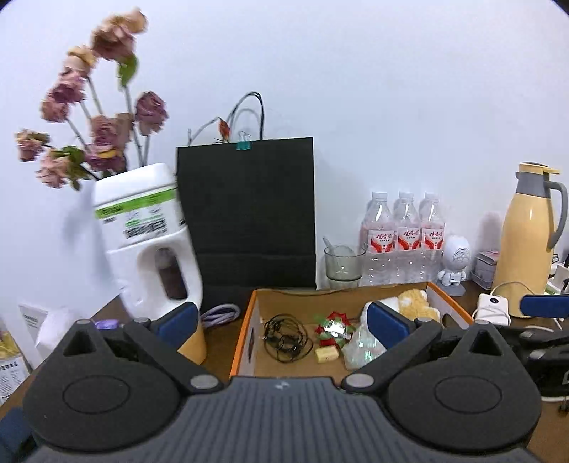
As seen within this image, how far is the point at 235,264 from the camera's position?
478mm

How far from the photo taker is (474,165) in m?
0.506

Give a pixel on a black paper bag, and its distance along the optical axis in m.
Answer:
(248,213), 0.457 m

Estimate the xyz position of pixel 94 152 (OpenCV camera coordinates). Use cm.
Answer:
(-30.5, -14.0, 33.3)

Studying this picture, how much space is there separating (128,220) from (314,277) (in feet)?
1.048

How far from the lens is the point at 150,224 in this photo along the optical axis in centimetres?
28.4

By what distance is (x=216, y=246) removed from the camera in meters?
0.474

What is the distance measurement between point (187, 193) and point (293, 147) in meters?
0.205

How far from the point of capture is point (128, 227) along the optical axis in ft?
0.903

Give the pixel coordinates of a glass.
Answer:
[343, 263]

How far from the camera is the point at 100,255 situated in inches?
23.74

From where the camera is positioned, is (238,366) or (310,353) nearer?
(238,366)

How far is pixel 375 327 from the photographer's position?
0.124 m

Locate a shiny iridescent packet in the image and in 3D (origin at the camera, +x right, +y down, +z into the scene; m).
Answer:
(362, 347), at (0.105, 0.144, 0.322)

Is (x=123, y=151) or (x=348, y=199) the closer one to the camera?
(x=123, y=151)

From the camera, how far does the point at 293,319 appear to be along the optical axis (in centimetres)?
46.0

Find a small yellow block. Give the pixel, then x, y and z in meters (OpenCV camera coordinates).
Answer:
(326, 354), at (0.064, 0.169, 0.363)

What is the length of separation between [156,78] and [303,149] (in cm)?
40.1

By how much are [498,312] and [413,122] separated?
1.398ft

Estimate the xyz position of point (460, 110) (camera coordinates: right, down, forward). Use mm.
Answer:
(420, -305, 471)

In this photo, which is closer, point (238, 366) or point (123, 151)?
point (238, 366)

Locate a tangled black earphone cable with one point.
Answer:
[286, 338]

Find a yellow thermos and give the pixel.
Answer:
(530,242)
